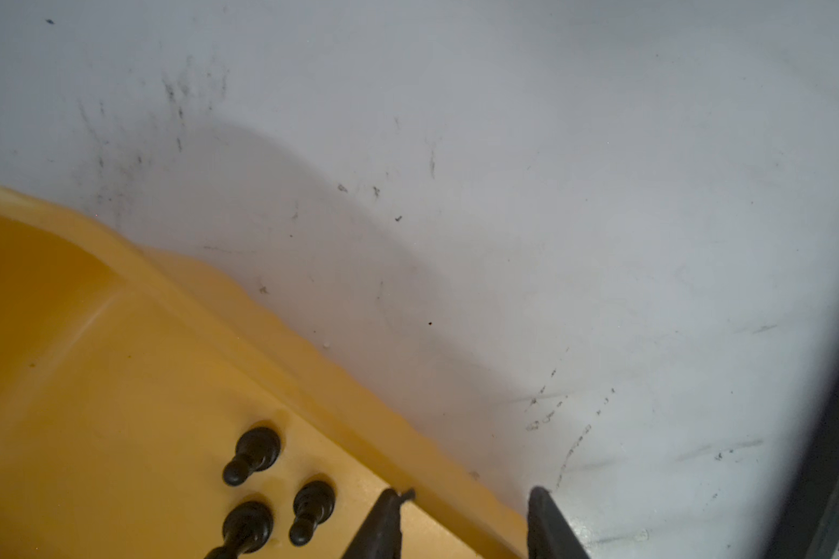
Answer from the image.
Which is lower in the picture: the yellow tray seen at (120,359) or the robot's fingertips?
the robot's fingertips
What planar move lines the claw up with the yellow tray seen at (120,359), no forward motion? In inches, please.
5 to the left / 0 up
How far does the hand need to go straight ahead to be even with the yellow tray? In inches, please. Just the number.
2
